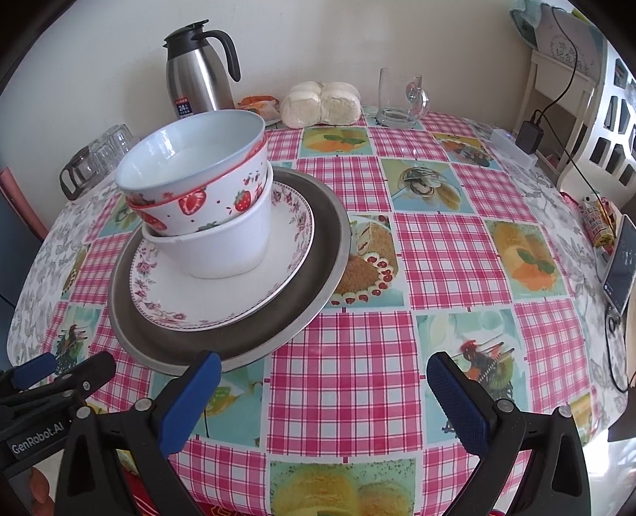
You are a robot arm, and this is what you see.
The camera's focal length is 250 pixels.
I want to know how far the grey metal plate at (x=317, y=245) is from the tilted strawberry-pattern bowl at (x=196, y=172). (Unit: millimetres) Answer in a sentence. The grey metal plate at (x=317, y=245) and the tilted strawberry-pattern bowl at (x=196, y=172) are 113 millimeters apart.
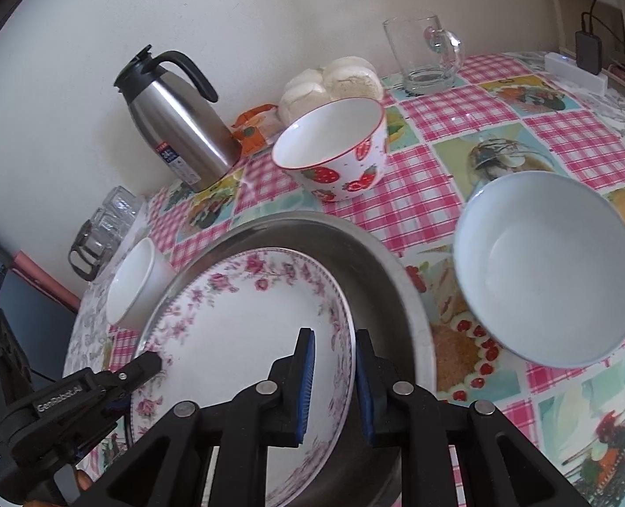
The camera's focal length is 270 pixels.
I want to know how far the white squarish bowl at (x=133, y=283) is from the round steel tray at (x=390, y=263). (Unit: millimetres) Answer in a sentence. The white squarish bowl at (x=133, y=283) and the round steel tray at (x=390, y=263) are 346 millimeters apart.
